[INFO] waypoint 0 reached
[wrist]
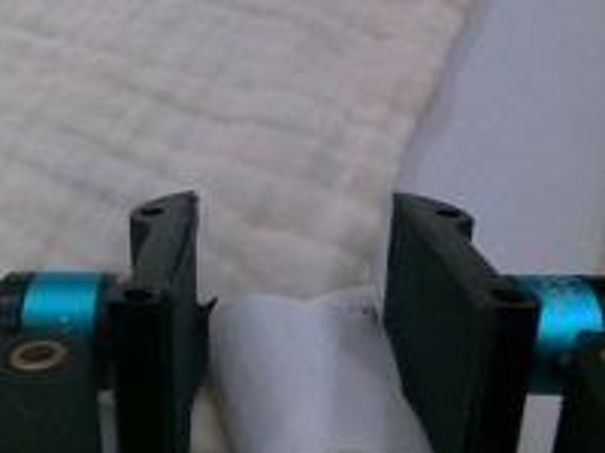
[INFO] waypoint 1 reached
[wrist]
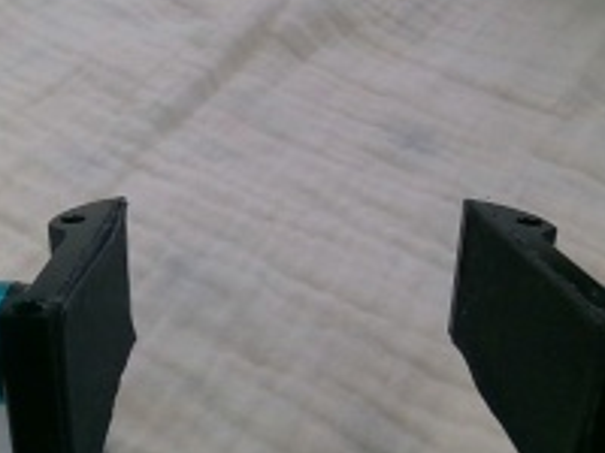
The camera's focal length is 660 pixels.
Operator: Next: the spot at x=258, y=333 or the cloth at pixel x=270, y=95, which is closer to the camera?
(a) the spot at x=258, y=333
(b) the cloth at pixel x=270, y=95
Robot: (a)
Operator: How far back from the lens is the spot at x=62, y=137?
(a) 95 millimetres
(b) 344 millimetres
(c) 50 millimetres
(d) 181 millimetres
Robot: (d)
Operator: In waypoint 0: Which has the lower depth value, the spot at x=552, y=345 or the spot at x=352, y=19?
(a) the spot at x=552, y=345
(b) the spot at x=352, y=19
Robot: (a)
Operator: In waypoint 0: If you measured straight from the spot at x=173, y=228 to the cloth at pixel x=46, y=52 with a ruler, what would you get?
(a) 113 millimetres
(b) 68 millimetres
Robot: (b)
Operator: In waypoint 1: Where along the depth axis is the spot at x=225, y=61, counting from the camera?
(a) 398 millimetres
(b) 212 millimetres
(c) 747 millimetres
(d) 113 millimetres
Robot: (b)
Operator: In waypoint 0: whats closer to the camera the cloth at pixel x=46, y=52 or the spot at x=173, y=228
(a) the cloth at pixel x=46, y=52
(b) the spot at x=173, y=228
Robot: (b)
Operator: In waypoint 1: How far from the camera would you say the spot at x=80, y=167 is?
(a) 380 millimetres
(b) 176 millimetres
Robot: (b)
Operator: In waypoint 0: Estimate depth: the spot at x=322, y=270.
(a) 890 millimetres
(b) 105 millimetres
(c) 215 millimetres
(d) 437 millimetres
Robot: (b)
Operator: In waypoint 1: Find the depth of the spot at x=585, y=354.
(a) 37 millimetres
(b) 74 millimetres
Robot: (b)
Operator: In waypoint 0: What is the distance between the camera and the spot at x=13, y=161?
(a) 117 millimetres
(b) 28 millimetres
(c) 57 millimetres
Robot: (a)
